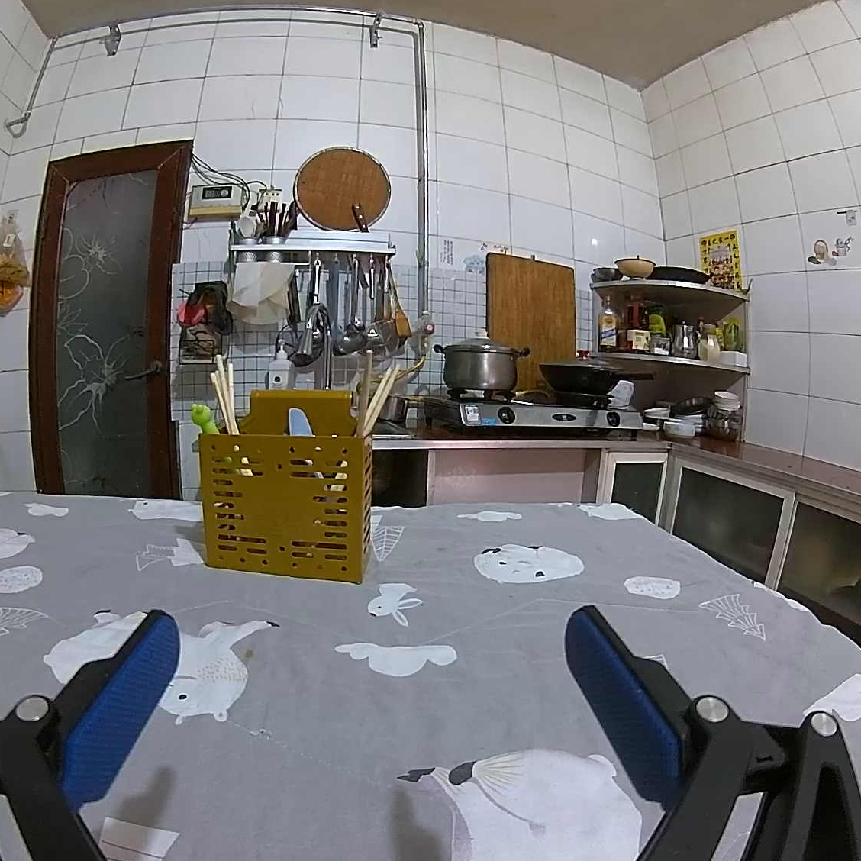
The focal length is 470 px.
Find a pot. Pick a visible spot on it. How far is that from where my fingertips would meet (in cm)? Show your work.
Where the fingertips would meet: at (373, 601), depth ≈ 12.9 cm
Pot: at (475, 365), depth ≈ 141.4 cm
Ahead = object depth - fingertip depth = 141.4 - 12.9 = 128.5 cm
Right of the fingertips ≈ 32.8 cm
Down from the fingertips ≈ -36.9 cm
Distance = √(ahead² + right² + down²) = √(128.5² + 32.8² + (-36.9)²) = 137.7 cm
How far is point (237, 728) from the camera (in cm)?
21.6
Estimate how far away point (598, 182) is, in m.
1.742
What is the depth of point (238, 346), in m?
1.613
